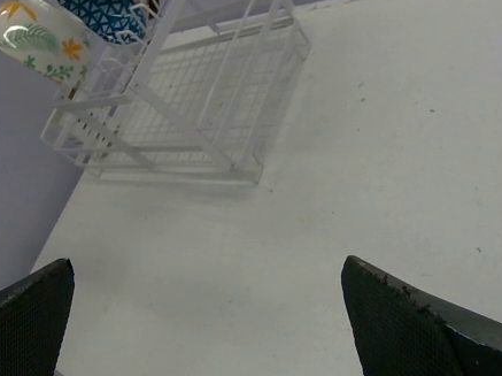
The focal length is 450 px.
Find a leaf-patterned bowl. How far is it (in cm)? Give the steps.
Pixel: (36, 31)
Edge pixels: (26, 66), (57, 7)
Apparent size = √((57 − 26)² + (66 − 7)²) = 67 px
Actual size ≈ 6.3 cm
Distance = focal length × actual size ÷ apparent size = 450 × 6.3 ÷ 67 = 42.3 cm
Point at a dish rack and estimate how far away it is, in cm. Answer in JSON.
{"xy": [151, 94], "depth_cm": 48.1}
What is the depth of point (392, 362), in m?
0.108
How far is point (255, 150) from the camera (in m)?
0.664
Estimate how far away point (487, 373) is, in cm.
7.1
